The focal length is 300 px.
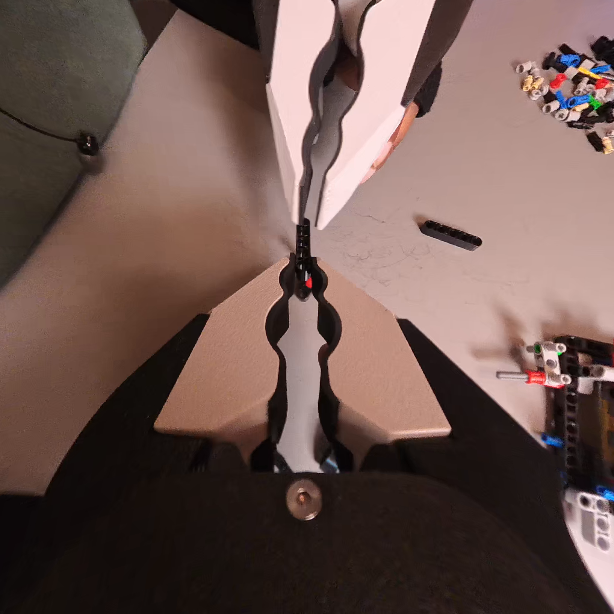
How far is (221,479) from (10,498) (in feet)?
0.650

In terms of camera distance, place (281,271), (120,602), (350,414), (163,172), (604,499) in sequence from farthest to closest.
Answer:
1. (163,172)
2. (604,499)
3. (281,271)
4. (350,414)
5. (120,602)

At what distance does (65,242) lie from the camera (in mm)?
208

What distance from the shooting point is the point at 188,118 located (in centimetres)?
23.2

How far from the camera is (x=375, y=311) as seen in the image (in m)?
0.098

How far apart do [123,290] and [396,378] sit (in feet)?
0.630

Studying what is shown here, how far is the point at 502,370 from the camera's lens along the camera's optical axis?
7.39 inches

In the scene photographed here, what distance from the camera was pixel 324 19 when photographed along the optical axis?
119mm

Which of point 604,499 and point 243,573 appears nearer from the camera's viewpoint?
point 243,573

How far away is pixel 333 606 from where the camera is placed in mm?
42

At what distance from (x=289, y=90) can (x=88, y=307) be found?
0.589 feet

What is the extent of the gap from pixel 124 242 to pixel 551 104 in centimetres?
33.7

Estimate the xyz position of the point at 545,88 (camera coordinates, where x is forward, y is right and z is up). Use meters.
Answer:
(0.230, 0.189, 0.175)

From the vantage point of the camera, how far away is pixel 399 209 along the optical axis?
8.40 inches

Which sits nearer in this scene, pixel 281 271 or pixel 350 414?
pixel 350 414

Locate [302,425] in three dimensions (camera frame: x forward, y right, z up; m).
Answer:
(0.181, -0.003, -0.068)

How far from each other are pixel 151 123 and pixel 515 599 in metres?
0.306

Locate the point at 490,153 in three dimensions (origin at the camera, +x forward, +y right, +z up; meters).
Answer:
(0.224, 0.140, 0.118)

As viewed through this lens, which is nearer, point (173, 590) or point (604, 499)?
point (173, 590)

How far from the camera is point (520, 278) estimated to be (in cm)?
20.1

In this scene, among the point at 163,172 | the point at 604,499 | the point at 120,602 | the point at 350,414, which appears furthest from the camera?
the point at 163,172

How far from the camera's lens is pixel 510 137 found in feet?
0.744

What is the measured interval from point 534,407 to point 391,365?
15.8 centimetres
